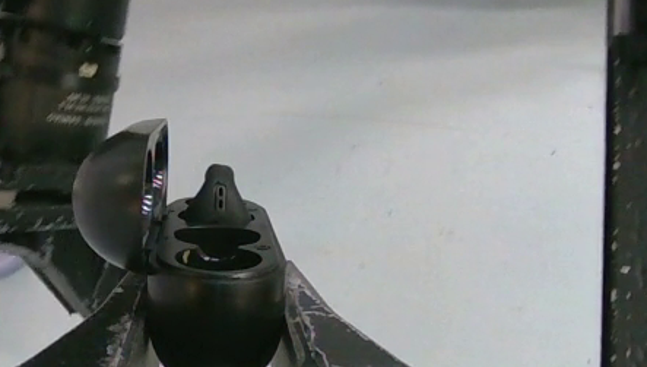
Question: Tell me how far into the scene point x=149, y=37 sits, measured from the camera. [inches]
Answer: 24.9 inches

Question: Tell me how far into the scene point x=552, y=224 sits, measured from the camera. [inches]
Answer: 18.8 inches

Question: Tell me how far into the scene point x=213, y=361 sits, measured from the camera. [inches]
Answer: 4.0 inches

